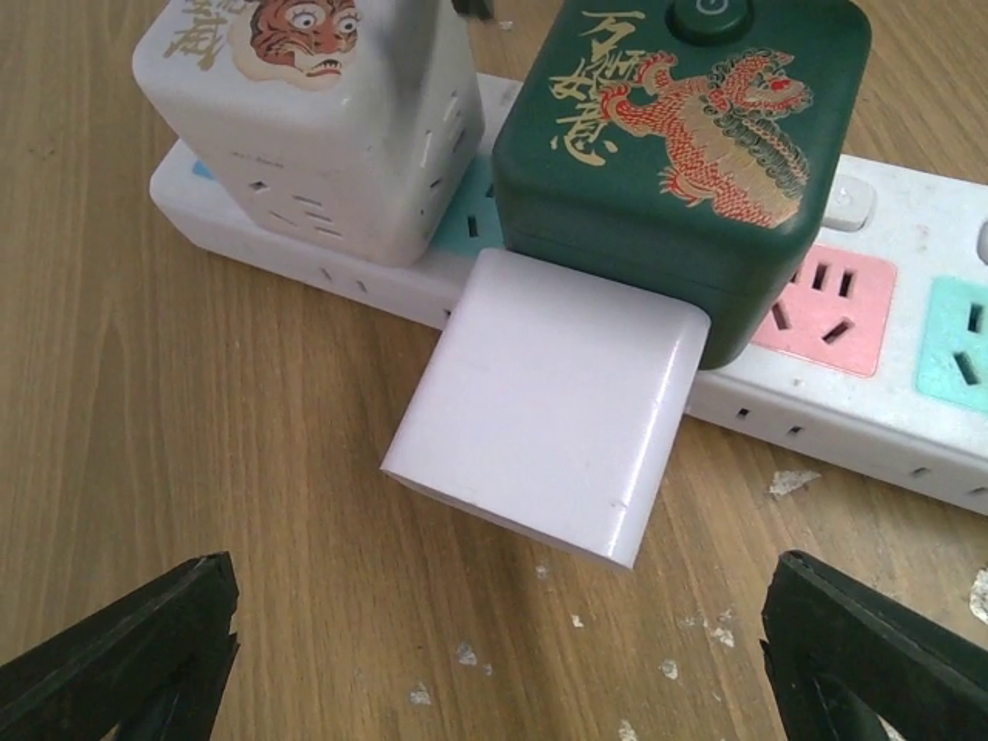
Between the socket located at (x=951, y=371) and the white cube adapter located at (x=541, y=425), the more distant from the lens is the socket.
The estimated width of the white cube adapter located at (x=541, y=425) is 4.7cm.
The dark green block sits 9.6cm from the camera.
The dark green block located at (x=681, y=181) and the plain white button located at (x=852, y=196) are 8.8cm apart.
